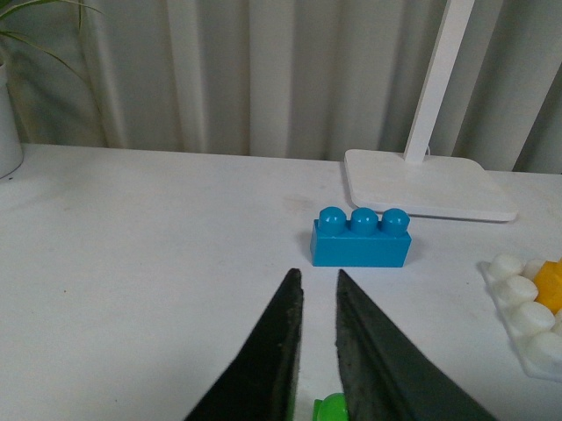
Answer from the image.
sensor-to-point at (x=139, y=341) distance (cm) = 28.6
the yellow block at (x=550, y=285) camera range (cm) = 31.5
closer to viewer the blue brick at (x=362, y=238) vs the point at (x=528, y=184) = blue brick at (x=362, y=238)
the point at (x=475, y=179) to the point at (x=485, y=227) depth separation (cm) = 7.7
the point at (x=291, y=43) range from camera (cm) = 54.0
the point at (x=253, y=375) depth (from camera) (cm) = 6.1
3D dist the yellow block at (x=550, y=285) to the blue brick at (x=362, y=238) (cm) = 17.2
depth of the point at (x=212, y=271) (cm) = 35.9
